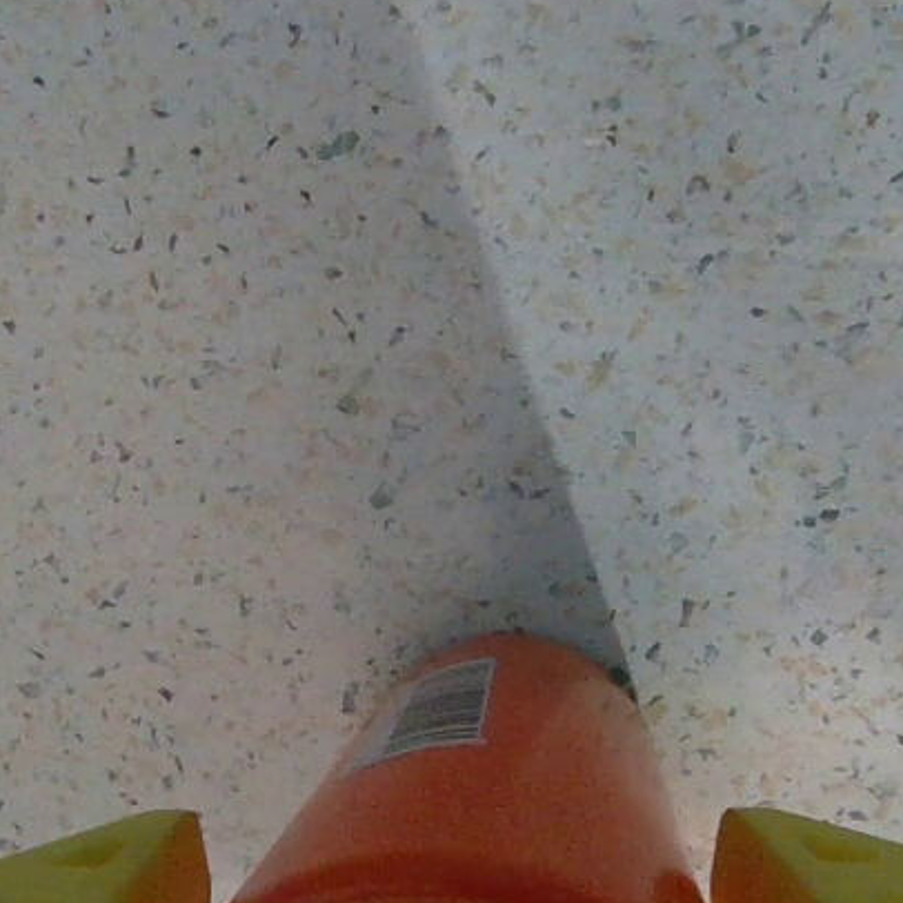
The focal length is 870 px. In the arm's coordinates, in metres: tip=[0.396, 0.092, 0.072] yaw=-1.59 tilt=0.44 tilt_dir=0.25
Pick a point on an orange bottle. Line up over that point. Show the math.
Orange bottle: at (479, 888)
Going straight down, the gripper lands at: (499, 715)
Offset right in the image ≈ 0.005 m, ignoring height (the point only appears left of the landing spot because of the viewpoint)
Offset up in the image ≈ 0.009 m, ignoring height (the point only appears below the landing spot because of the viewpoint)
Image right, in the arm's axes = (cos(yaw), sin(yaw)) = (cos(-1.59), sin(-1.59)) = (-0.019, -1.000)
Image up, in the arm's axes = (-sin(yaw), cos(yaw)) = (1.000, -0.019)
Move = offset right × image right + offset up × image up = 0.005 × (-0.019, -1.000) + 0.009 × (1.000, -0.019) = (0.009, -0.005) m
New position = tip + move = (0.396, 0.092) + (0.009, -0.005) = (0.405, 0.087) m
Length of the move = √(0.009² + (-0.005)²) = 0.010 m
Lined up before the move (within 0.02 m)? 0.010 < 0.02, so yes
